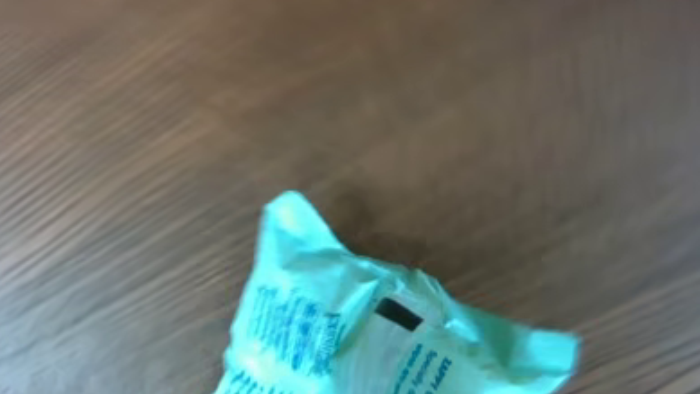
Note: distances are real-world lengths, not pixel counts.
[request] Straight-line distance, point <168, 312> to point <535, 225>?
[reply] About 10.7 centimetres.
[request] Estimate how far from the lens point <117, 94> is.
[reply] 17.3 centimetres or so.
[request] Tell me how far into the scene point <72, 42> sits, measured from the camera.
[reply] I'd say 17.4 centimetres.
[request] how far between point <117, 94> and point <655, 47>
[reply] Close to 15.1 centimetres.
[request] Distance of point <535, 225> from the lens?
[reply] Close to 16.2 centimetres.
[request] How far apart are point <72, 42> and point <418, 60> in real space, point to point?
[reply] I get 10.4 centimetres.
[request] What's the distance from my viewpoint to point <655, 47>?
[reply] Looks like 16.3 centimetres.
